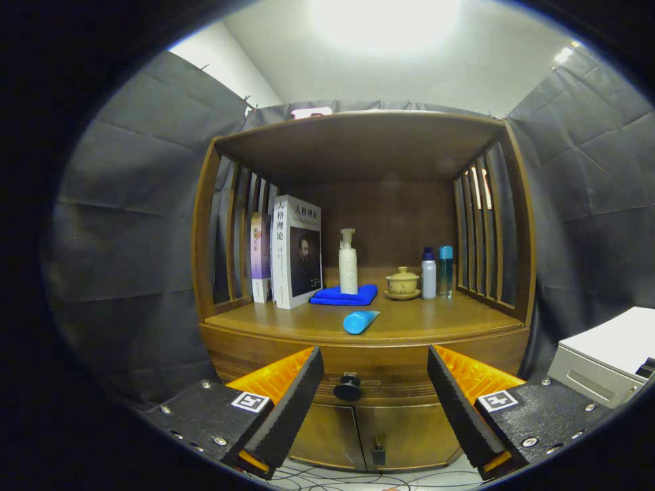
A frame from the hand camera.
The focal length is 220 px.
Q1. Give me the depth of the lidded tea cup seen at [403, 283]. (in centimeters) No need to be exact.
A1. 48 centimeters.

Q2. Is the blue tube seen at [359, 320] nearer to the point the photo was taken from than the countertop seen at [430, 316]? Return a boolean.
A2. True

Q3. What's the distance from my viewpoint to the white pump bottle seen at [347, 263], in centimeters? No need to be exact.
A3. 54 centimeters.

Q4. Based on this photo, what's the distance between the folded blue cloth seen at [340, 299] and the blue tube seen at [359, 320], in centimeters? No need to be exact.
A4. 19 centimeters.

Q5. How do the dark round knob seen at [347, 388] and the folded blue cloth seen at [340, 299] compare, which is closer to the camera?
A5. The dark round knob.

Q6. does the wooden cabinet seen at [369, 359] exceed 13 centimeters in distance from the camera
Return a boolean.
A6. True

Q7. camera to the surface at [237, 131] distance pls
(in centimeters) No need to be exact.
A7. 127 centimeters.

